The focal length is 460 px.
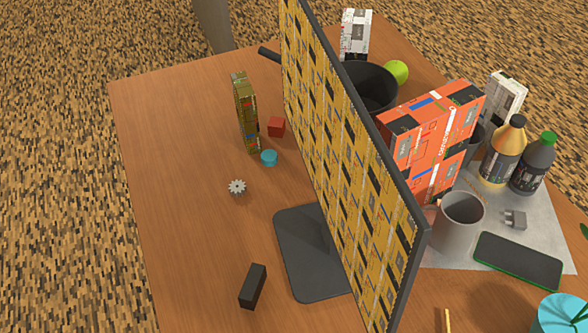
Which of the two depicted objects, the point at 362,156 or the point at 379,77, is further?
the point at 379,77

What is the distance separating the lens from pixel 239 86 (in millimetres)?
1001

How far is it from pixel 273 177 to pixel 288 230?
157 mm

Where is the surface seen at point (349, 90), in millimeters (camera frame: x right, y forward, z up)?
(62, 513, 86)

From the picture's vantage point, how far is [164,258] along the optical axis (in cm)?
93.0

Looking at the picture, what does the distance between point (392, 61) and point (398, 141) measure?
0.545 metres

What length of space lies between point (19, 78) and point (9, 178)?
751 millimetres

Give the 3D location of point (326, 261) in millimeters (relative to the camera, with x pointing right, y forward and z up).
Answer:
(64, 901, -187)

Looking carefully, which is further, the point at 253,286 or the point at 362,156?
the point at 253,286

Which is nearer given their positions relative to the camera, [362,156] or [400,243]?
[400,243]

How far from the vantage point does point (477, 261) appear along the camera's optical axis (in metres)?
0.897

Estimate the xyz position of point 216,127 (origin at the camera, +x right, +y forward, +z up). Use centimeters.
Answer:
(-19.8, 117.6, 10.0)

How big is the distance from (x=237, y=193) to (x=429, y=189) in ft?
1.348

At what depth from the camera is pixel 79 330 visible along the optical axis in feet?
5.177

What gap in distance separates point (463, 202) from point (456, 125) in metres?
0.168

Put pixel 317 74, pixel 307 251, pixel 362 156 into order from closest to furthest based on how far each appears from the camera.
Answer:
1. pixel 362 156
2. pixel 317 74
3. pixel 307 251

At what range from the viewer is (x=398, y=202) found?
0.432 m

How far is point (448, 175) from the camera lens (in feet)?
3.089

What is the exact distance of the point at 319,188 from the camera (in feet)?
2.648

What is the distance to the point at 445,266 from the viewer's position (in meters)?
0.896

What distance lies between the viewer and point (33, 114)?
7.618 ft

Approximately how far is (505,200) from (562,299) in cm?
28.6

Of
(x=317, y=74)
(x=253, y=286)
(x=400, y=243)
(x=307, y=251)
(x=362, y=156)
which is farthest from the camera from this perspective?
(x=307, y=251)
